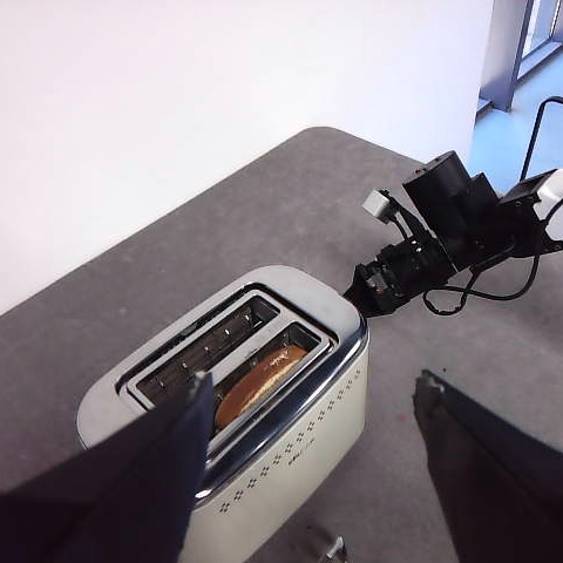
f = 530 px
[request] how far do I still have to push forward to be even with the toaster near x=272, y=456
In mm, please.
[reply] 243
[request] Does the bread sit on the left-hand side of the gripper in this picture? Return a boolean.
[reply] true
[request] What two moves in the plane perpendicular to the gripper's axis would put the TCP in line with the toaster in mm? Positive means right and down.
[reply] -36, +207
[request] Would the bread remain out ahead of the end effector after it moves 500 mm forward? Return a boolean.
[reply] false
